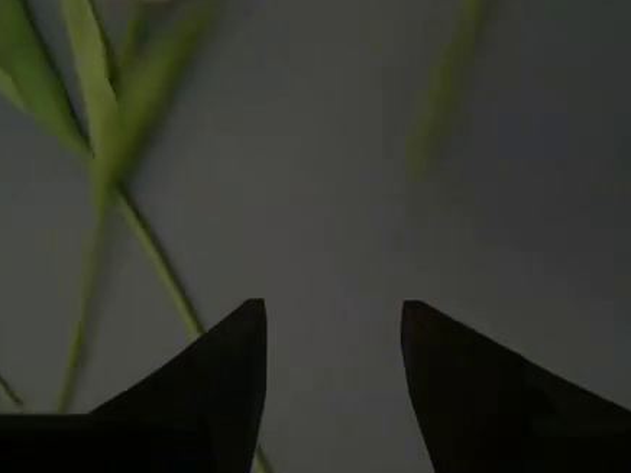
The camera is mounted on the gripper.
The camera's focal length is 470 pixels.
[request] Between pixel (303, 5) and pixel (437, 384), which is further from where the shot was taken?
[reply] Pixel (303, 5), it's more distant.
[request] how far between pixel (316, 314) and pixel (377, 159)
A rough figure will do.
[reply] Looks like 7 centimeters.
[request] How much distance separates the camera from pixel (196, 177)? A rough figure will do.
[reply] Approximately 19 centimeters.
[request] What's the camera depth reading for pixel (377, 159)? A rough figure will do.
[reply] Roughly 16 centimeters from the viewpoint.
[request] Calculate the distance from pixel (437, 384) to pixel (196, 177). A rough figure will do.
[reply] 14 centimeters or so.
